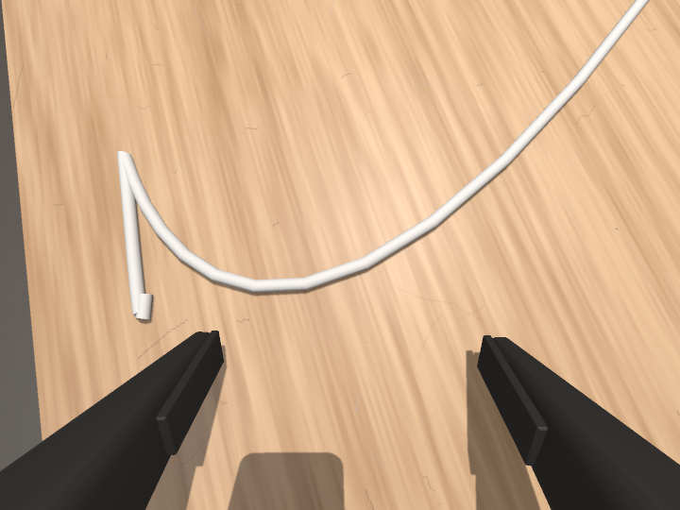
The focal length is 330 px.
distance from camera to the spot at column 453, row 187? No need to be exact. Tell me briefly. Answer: Close to 13 centimetres.
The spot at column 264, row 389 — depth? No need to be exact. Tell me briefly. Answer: Looks like 12 centimetres.
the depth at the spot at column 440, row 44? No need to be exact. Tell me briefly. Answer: About 15 centimetres from the camera.
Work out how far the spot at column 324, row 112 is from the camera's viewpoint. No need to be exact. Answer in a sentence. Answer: That's 14 centimetres.
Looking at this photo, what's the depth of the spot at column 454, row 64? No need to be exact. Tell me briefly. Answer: 15 centimetres from the camera.
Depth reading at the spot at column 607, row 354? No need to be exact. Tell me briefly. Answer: About 12 centimetres from the camera.
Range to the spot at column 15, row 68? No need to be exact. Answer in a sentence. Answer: Its depth is about 15 centimetres.
